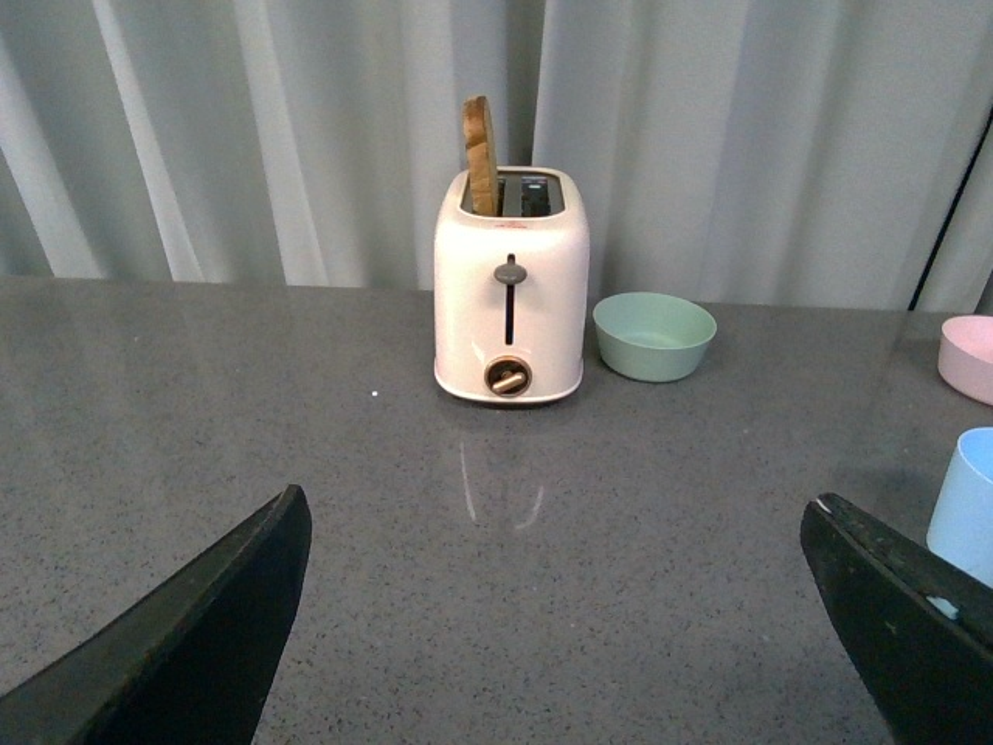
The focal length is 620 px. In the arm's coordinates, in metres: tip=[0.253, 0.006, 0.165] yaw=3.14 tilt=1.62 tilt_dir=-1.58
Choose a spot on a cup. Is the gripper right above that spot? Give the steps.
Cup: at (959, 534)
Going straight down, the gripper lands: below the picture
Gap right in the picture: about 0.292 m
Gap up in the picture: about 0.218 m
Picture right, in the arm's axes = (cos(yaw), sin(yaw)) = (cos(3.14), sin(3.14)) = (-1.000, 0.002)
Picture up, in the arm's axes = (-sin(yaw), cos(yaw)) = (-0.002, -1.000)
Move = gap right * picture right + gap up * picture up = 0.292 * (-1.000, 0.002) + 0.218 * (-0.002, -1.000) = (-0.292, -0.217) m
New position = tip + move = (0.253, 0.006) + (-0.292, -0.217) = (-0.039, -0.211) m
Distance to move = sqrt((-0.292)^2 + (-0.217)^2) = 0.364 m
Lined up (within 0.02 m)? 0.364 >= 0.02, so no
